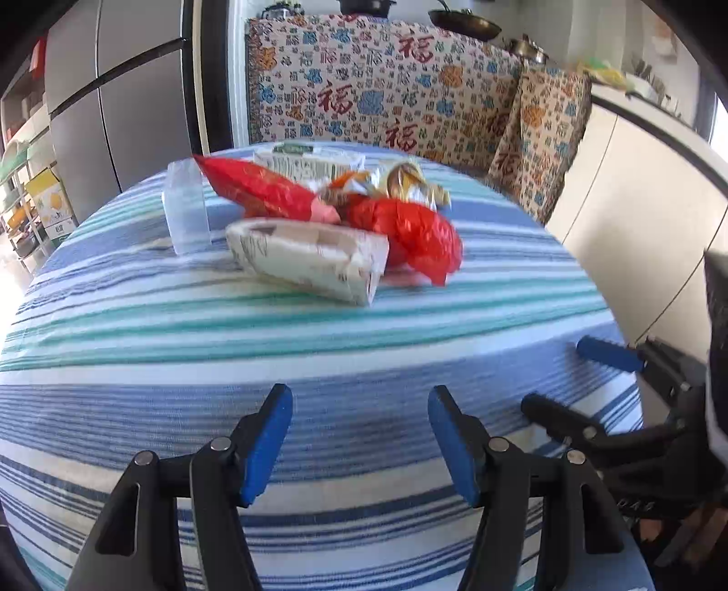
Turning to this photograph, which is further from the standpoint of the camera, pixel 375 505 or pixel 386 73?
pixel 386 73

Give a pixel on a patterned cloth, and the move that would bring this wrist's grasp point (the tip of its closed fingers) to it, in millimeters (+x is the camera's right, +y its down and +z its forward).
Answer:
[386, 96], offset (96, -764, 600)

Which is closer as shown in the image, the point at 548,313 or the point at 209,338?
the point at 209,338

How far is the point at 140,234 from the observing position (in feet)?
0.677

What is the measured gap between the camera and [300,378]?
138 millimetres

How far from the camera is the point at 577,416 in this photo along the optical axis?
10.2 cm

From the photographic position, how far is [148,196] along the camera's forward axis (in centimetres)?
25.9

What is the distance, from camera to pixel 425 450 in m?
0.118

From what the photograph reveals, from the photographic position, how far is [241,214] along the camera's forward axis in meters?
0.232

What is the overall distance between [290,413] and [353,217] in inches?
5.24

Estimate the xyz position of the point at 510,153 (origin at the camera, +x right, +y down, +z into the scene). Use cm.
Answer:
(57.7, -60.6, 82.2)

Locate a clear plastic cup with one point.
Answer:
(186, 214)

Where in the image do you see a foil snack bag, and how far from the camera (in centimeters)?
(401,180), 19.7 centimeters

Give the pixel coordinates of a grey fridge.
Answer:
(118, 104)

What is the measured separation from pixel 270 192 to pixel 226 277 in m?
0.066

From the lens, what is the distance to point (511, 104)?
0.720m

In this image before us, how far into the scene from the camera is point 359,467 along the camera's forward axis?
0.111 m

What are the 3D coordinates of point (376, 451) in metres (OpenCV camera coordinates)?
(0.008, 0.064, 0.117)

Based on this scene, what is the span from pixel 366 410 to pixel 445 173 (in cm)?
36.4

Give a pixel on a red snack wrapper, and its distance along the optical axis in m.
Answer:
(255, 186), 0.171 m

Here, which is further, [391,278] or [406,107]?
[406,107]

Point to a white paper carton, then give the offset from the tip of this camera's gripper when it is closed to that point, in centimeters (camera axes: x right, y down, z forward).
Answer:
[309, 256], offset (-2.4, -6.3, 0.6)

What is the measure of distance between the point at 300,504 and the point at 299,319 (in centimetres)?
10.2
